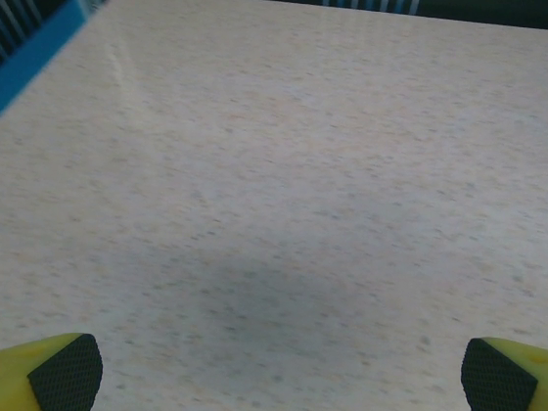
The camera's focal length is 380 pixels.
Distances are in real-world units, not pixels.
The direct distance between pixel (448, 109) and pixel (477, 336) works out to 0.223 metres.
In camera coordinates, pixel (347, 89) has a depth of 0.386 metres.
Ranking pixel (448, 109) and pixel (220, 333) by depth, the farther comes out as pixel (448, 109).
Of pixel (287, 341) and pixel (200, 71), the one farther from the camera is pixel (200, 71).
